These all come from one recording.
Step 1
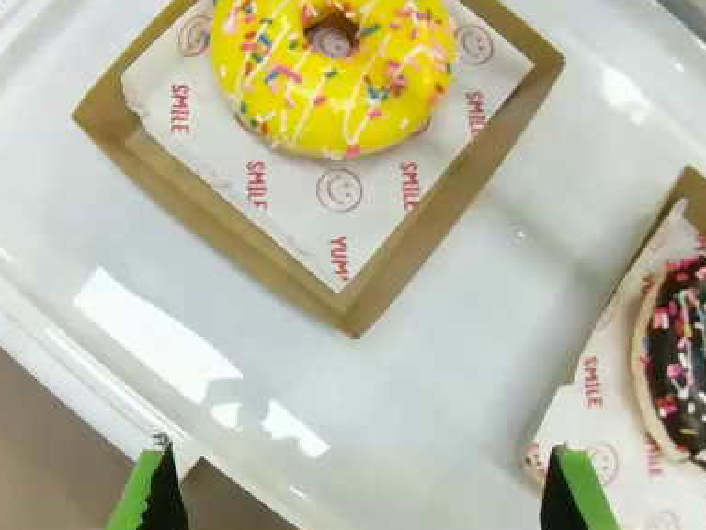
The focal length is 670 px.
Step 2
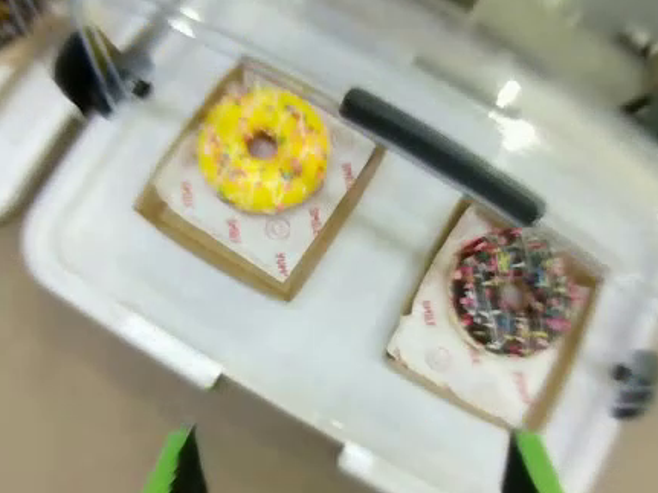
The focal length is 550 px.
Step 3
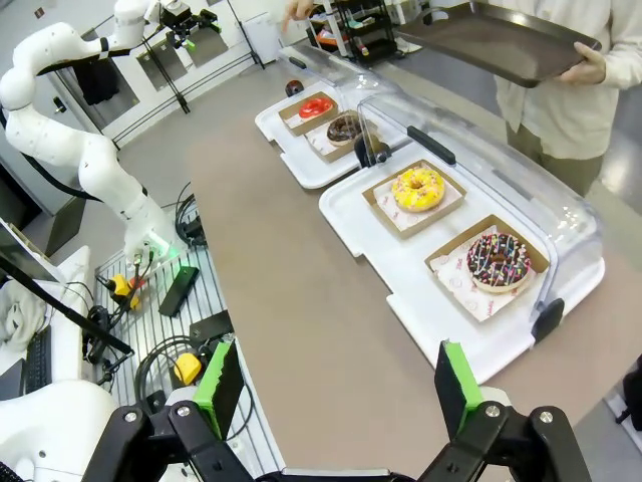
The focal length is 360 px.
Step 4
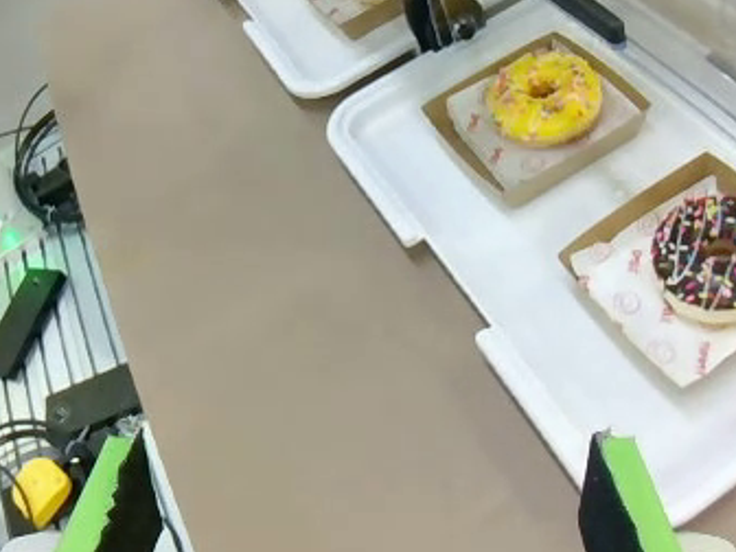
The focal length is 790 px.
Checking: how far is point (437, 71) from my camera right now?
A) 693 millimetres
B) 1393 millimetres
A
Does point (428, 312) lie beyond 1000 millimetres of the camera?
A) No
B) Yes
A
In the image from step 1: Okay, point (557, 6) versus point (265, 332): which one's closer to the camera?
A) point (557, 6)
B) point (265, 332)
B
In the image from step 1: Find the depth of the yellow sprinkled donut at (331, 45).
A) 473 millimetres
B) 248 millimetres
B
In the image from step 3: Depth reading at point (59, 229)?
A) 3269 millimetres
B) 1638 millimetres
A
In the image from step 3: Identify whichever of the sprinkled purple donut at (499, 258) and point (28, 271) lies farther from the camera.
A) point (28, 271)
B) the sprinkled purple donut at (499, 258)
A
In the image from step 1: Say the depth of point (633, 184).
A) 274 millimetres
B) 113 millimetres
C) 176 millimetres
A
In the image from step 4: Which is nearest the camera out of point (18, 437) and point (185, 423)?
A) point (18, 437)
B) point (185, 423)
B
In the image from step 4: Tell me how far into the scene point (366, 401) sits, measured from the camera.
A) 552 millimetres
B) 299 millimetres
A
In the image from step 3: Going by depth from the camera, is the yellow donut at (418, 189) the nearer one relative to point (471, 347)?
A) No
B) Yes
A
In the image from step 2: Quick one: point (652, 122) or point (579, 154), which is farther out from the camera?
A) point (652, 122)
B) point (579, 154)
A
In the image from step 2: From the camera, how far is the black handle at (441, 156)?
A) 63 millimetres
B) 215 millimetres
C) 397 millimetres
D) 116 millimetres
B
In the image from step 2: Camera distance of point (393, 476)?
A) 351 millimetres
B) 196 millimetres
A
